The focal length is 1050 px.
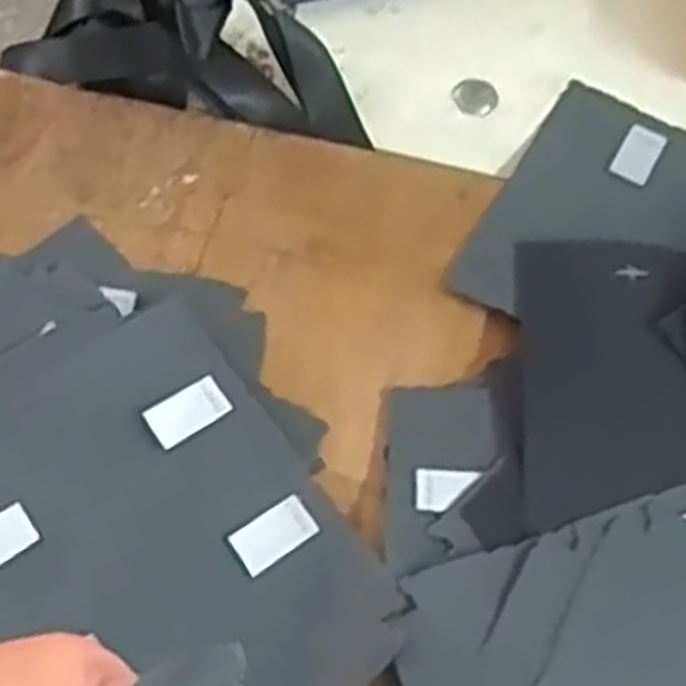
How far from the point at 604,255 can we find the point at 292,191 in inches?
6.51

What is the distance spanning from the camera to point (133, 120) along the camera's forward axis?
1.869 feet

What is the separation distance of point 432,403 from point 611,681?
14.5 centimetres

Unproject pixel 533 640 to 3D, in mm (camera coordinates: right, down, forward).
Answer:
(79, 124, 450)

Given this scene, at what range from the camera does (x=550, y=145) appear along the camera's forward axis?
0.591m

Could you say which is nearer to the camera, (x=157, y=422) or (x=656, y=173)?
(x=157, y=422)

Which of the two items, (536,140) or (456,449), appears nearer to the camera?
(456,449)

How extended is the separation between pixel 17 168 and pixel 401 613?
1.003 feet

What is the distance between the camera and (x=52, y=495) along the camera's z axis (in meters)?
0.467

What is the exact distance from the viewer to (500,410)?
0.509 meters

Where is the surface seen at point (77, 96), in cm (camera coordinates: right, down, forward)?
(-14.8, -13.8, 57.6)

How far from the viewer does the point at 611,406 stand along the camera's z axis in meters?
0.502

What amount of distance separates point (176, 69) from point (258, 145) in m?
0.062

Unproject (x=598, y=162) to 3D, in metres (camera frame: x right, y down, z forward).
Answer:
(0.141, -0.100, 0.589)

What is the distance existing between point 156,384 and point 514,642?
0.193 metres

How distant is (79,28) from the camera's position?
1.852ft

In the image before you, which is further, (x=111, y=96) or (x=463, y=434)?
(x=111, y=96)

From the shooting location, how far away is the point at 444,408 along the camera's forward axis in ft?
1.675

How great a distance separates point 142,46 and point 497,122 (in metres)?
0.203

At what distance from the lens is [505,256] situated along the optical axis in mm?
550

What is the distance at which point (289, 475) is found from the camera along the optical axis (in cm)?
48.4
